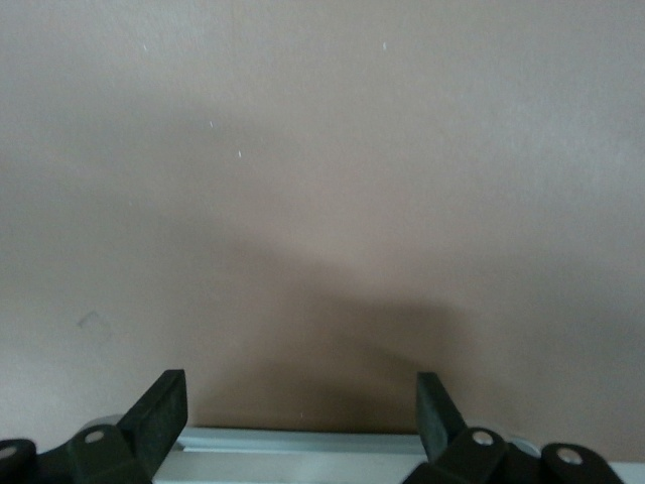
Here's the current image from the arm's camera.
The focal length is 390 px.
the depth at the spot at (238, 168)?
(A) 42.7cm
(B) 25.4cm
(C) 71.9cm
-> B
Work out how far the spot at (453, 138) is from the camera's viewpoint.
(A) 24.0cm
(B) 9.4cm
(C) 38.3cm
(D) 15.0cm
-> A
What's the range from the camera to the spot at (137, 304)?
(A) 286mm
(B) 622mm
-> A
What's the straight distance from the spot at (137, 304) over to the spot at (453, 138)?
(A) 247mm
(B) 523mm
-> A
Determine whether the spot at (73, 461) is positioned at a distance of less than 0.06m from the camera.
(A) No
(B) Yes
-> A
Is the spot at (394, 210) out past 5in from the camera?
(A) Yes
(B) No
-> A
